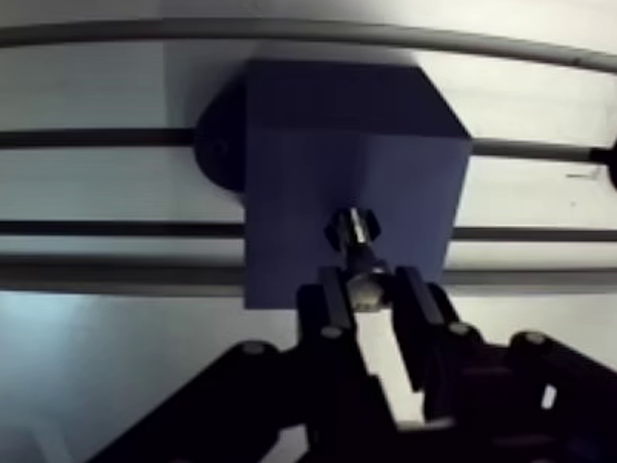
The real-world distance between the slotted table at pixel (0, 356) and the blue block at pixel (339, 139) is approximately 25.1cm.
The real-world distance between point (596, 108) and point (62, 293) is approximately 28.5cm.
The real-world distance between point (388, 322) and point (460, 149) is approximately 14.9cm.
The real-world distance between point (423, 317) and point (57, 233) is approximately 20.3cm.
